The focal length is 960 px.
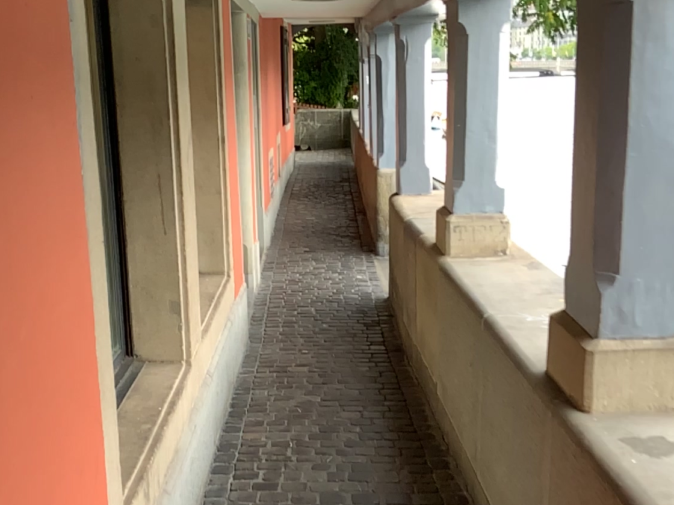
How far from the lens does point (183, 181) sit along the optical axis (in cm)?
350

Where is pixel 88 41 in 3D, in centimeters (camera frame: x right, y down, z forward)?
(-79, -67, 307)

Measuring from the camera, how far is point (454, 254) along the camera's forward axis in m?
4.23

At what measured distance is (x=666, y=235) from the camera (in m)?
2.29

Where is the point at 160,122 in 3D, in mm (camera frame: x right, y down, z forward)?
(-607, -445, 3309)

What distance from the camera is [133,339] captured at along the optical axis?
9.75 ft

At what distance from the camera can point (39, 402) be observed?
1.60 metres

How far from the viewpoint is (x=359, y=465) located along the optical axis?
3.73 metres

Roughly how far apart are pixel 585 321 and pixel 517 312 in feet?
2.43

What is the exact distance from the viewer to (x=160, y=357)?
325 centimetres

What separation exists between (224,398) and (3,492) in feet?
10.4

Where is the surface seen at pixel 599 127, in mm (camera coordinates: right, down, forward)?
(607, -289, 2301)

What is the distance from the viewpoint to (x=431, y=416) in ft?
13.9

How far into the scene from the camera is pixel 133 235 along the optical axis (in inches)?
126
